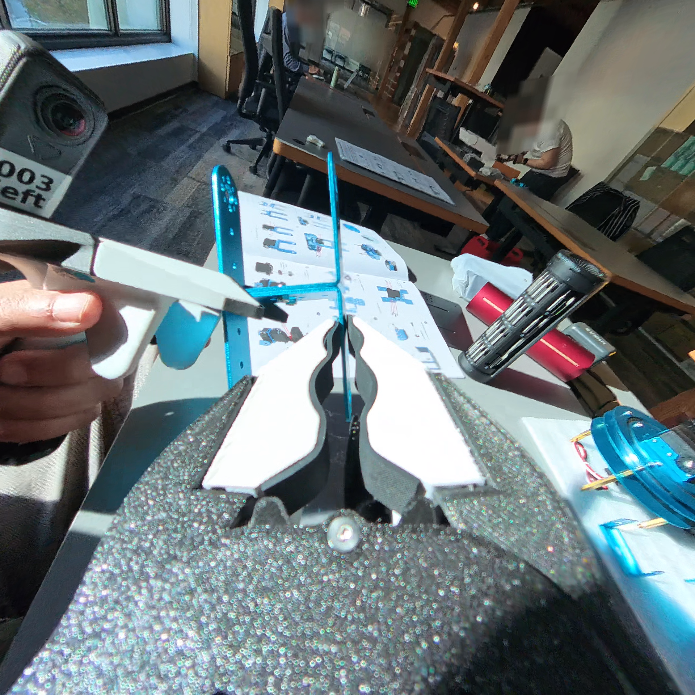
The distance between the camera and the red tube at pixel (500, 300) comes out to 49.0cm.
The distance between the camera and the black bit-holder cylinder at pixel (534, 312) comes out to 33.1cm.
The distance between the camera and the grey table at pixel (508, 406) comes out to 39.5cm.
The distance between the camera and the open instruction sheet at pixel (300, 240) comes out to 46.9cm.
